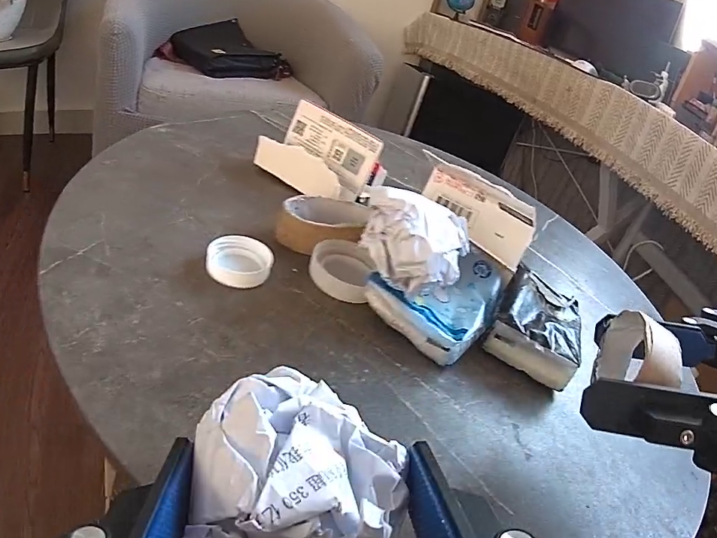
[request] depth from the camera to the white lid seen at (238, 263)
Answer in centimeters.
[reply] Close to 22.2 cm.
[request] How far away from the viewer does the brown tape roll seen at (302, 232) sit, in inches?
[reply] Somewhere near 9.4 in.
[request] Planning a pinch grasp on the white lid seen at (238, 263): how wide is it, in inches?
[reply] About 1.3 in, judging by the image.
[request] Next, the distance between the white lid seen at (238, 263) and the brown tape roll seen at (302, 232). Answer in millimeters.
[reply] Somewhere around 40 mm.
